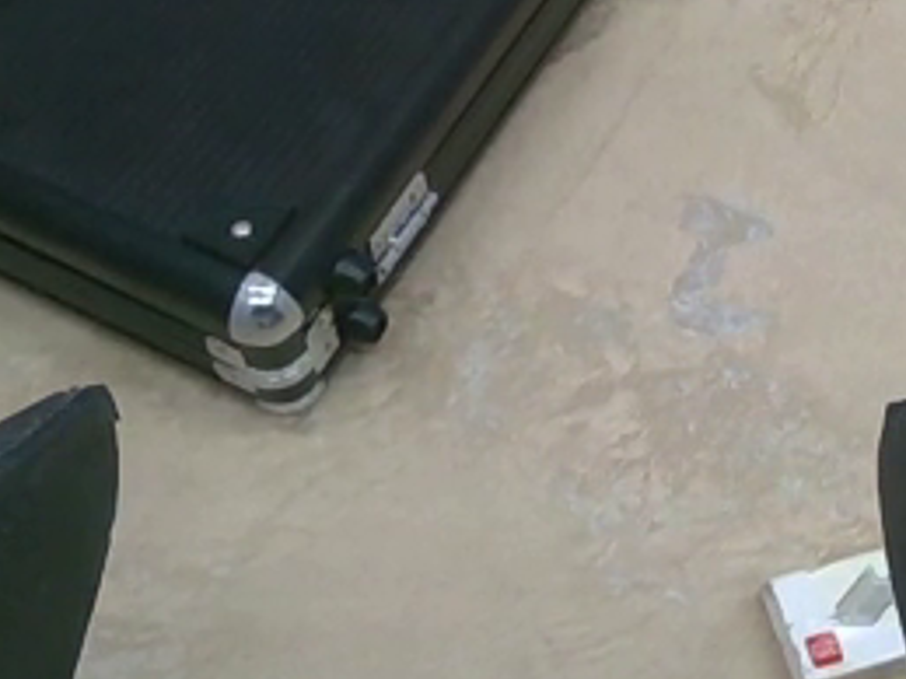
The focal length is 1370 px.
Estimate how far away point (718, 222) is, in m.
0.467
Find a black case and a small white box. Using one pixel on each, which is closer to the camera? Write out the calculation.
Black case: pixel (180, 78), depth: about 42.9 cm
Small white box: pixel (834, 614), depth: about 36.8 cm
Comparison: 36.8 < 42.9
Closer: small white box
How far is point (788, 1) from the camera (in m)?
0.529
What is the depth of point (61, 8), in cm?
44.9
